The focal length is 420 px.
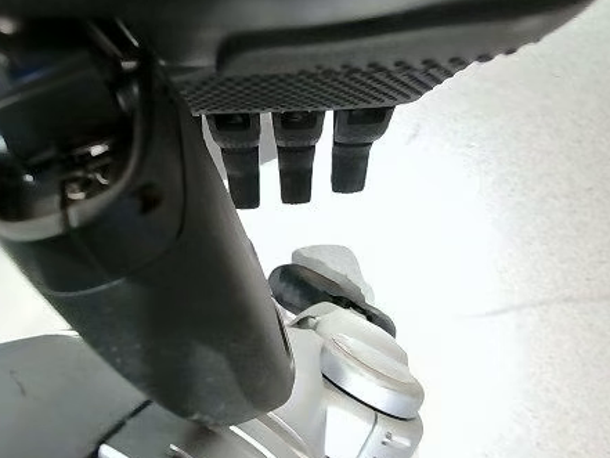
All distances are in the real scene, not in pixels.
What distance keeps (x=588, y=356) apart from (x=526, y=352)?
69 mm

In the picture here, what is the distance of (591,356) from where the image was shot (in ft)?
1.77

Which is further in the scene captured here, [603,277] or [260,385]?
[603,277]

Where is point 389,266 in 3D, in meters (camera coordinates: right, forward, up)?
(0.116, 0.595, -0.053)

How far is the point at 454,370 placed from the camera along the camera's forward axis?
0.56 metres

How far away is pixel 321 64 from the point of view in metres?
0.07

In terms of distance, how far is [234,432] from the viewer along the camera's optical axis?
11.3cm

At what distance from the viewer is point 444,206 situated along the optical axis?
59.1 centimetres

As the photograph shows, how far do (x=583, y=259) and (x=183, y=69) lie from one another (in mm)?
611

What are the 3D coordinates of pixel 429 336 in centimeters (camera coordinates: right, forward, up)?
(16.8, 57.4, -14.7)

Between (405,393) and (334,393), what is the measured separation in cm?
4.5

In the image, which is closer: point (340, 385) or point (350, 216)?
point (340, 385)

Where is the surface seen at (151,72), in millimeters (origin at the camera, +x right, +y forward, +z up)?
(-20, 55, 20)

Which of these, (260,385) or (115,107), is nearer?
(115,107)

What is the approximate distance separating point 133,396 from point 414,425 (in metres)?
0.20

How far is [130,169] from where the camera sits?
0.05 meters

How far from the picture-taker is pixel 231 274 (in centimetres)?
7.0

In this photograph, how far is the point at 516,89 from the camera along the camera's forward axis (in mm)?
597

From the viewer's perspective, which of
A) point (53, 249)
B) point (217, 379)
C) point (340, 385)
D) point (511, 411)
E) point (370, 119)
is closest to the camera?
point (53, 249)

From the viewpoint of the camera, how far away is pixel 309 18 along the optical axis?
5.3cm

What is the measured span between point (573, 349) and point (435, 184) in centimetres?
26.9

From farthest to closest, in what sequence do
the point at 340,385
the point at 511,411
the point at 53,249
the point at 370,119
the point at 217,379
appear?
the point at 511,411 > the point at 340,385 > the point at 370,119 > the point at 217,379 > the point at 53,249

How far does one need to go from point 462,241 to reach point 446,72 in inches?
21.06
